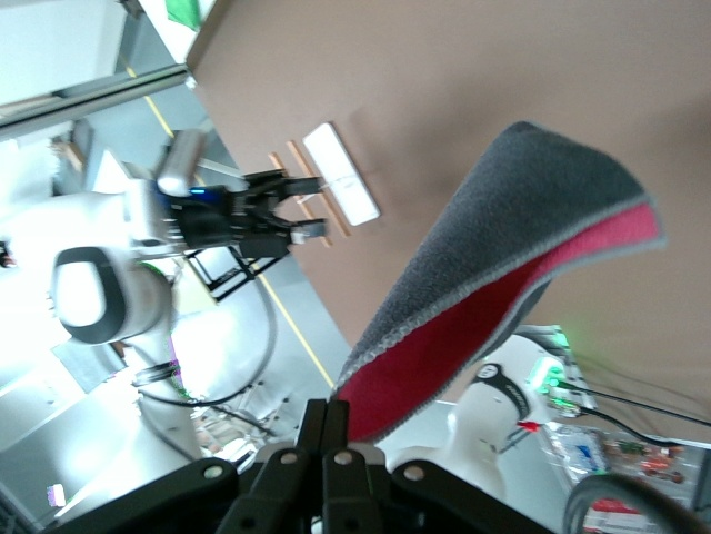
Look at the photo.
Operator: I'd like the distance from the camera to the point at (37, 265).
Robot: Depth: 18.2 in.
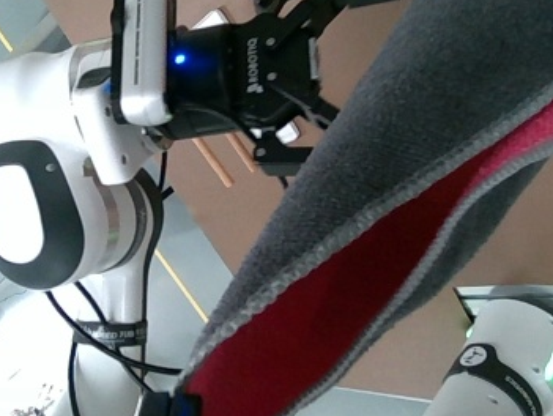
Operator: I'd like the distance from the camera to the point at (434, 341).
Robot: Depth: 44.0 in.
